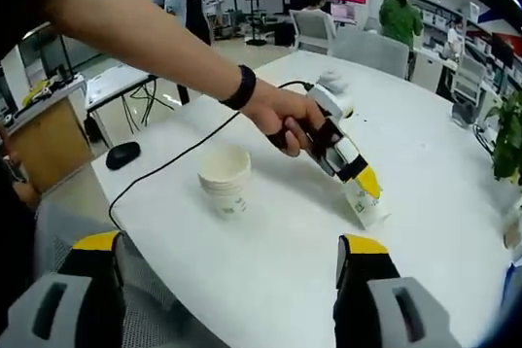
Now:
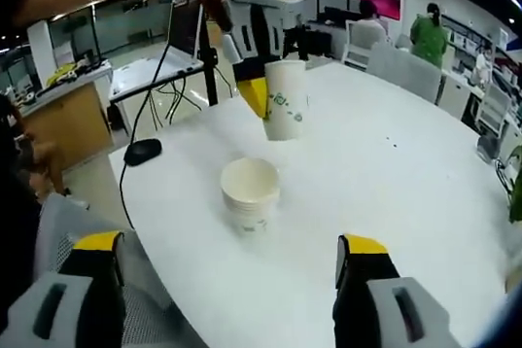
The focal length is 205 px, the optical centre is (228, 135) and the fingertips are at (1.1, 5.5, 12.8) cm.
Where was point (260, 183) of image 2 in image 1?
[234, 164]
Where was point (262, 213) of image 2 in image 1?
[239, 191]
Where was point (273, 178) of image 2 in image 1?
[244, 157]
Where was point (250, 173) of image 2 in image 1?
[224, 157]
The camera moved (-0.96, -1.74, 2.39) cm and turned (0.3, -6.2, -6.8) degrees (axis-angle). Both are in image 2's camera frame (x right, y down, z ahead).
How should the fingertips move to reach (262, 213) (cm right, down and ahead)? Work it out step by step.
Same point in image 1: (239, 191)
Lens distortion: too large to triangulate
Estimated depth ≈ 24.4 cm
Right of the camera ≈ 4.4 cm
Down from the camera ≈ 9.9 cm
From the fingertips = (right, down, depth) − fingertips = (4.4, 9.9, 24.4) − (1.1, 5.5, 12.8) = (3.3, 4.4, 11.6) cm
Would closing now pinch that exact spot? no
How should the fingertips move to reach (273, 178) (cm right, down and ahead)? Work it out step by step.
Same point in image 1: (244, 157)
Lens distortion: small
With the camera's turn undone = (244, 157) rotated by (-0.3, 6.2, 6.8) degrees = (264, 161)
Parallax in y = 161 − 178 = -17 px
Pixels from centre = 161 − 135 = 26 px
Depth = (focal length × move down − pixels from centre × move ahead) / parallax = (205 × (-1.74) − 26 × 2.39) / (-17) = (-356.7 − 62.14) / (-17) = -418.84 / (-17) = 24.6 cm
Right of the camera ≈ 5.6 cm
Down from the camera ≈ 5.3 cm
From the fingertips = (right, down, depth) − fingertips = (5.6, 5.3, 24.6) − (1.1, 5.5, 12.8) = (4.5, -0.2, 11.8) cm
Would closing now pinch that exact spot? no
